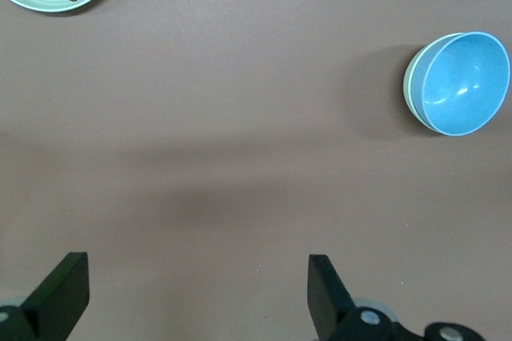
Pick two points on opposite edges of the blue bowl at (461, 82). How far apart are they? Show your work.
Real size ≈ 13.1 cm
Opposite edges: (403, 84), (509, 84)
Size in the image = 509 − 403 = 106 px
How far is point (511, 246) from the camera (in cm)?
58.1
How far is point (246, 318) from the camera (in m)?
0.587
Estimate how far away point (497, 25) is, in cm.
52.9
